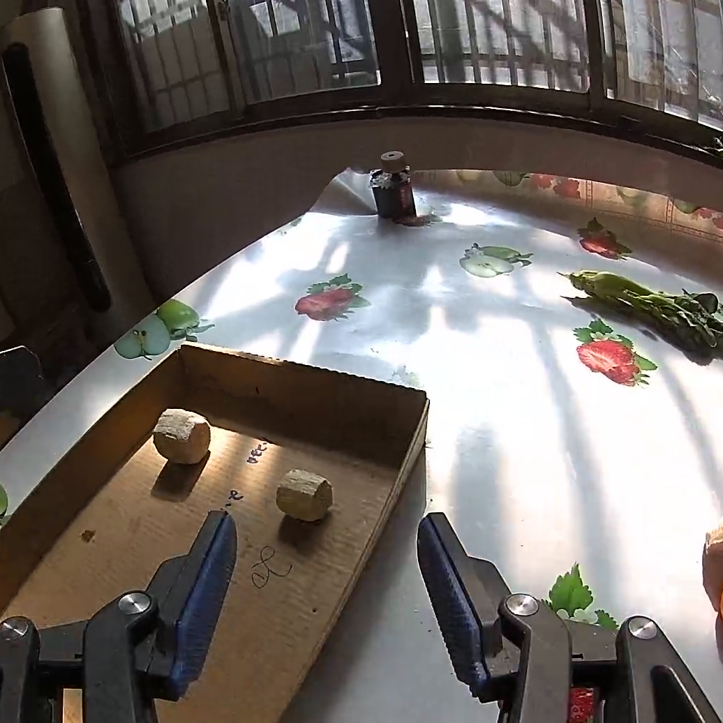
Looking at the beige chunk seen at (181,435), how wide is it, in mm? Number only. 38
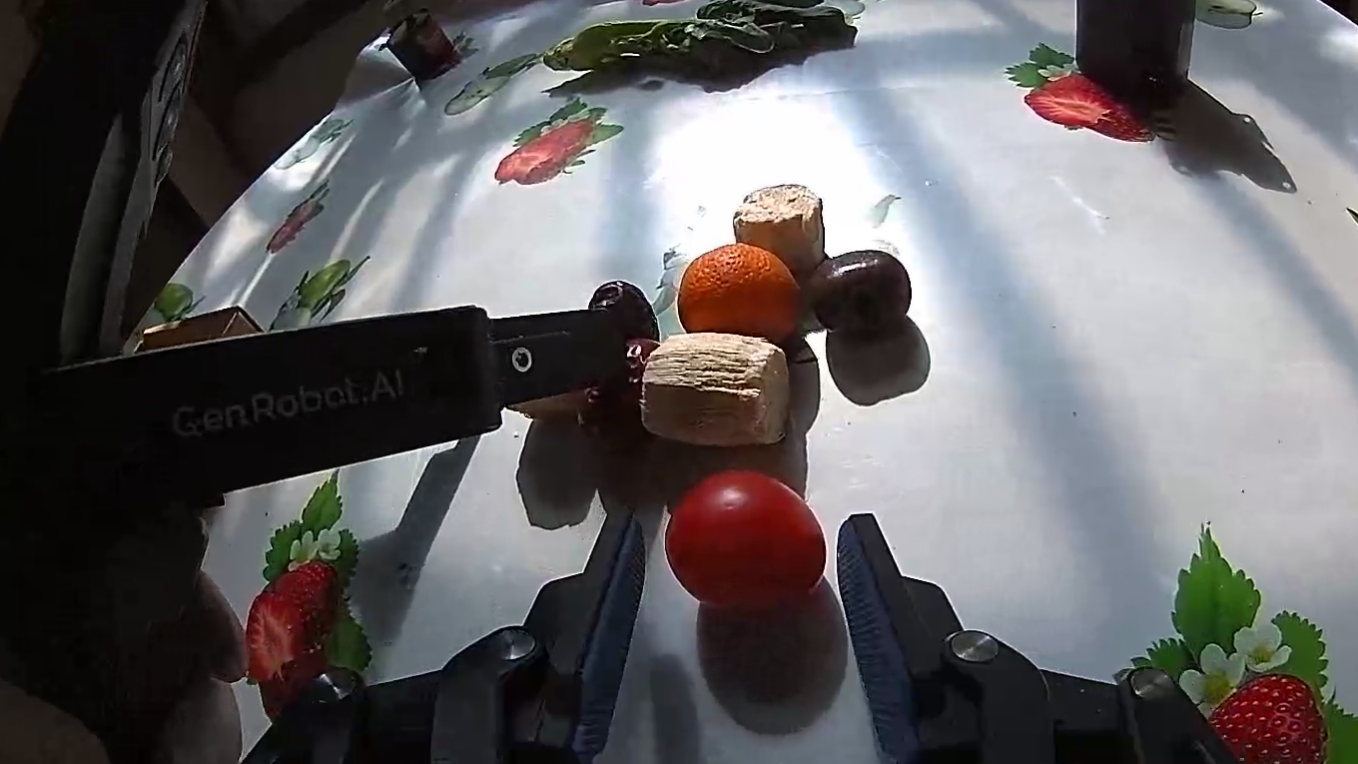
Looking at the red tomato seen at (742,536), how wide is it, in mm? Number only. 30
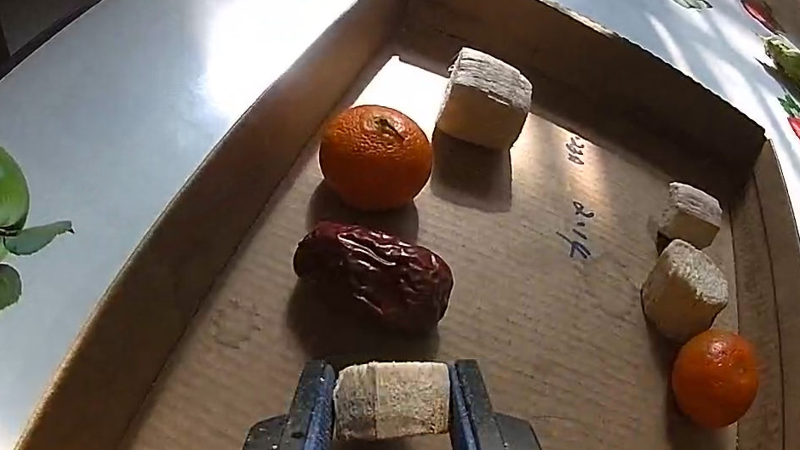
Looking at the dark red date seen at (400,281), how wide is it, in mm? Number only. 20
